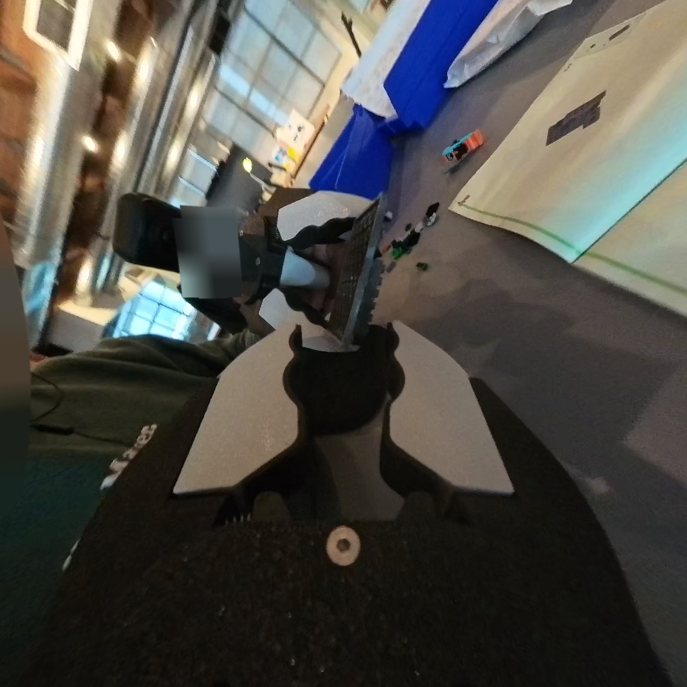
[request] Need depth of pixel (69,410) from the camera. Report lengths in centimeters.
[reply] 26.8
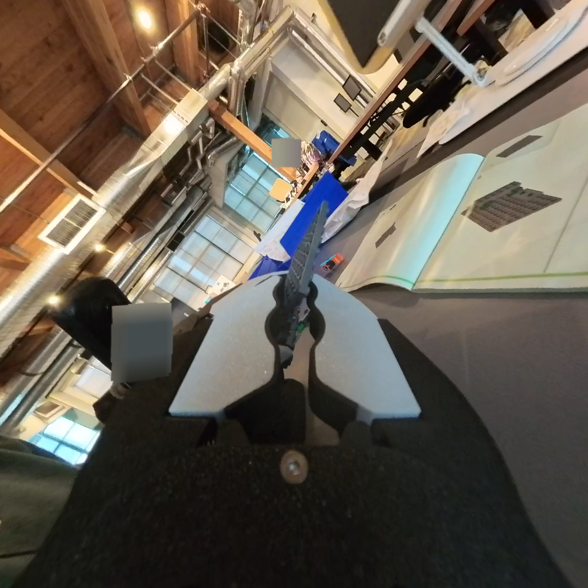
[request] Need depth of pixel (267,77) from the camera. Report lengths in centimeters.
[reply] 451.5
